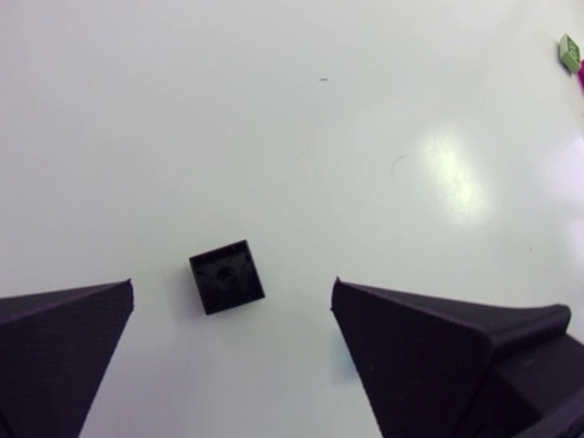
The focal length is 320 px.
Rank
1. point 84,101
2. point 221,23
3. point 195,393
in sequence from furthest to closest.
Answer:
point 221,23 → point 84,101 → point 195,393

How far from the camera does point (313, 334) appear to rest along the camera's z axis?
17.8cm

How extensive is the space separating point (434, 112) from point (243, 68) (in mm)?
148

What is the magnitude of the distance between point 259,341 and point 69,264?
0.130 m

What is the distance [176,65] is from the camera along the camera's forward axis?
0.208m

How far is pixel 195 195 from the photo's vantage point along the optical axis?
7.40 inches

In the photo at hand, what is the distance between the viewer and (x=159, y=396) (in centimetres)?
15.9

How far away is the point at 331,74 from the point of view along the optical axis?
0.715 ft

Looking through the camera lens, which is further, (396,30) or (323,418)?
(396,30)

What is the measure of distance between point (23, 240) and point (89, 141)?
0.289ft

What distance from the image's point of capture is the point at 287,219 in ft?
0.625

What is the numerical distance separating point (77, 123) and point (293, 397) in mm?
238

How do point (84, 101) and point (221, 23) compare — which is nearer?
point (84, 101)

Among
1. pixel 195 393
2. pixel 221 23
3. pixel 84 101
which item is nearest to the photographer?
pixel 195 393

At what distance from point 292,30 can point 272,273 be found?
0.609ft

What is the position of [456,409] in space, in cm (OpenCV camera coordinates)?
(3.6, 3.9, 5.2)

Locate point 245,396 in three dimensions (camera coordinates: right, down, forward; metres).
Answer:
(-0.023, 0.103, 0.165)

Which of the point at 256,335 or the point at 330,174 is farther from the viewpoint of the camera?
the point at 330,174

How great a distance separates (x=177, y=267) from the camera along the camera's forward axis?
6.98 inches

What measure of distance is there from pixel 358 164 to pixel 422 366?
154mm

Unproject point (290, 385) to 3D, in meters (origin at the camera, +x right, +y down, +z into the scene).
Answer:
(0.003, 0.096, 0.170)

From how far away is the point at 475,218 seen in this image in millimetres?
205

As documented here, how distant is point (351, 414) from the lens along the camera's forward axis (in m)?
0.169
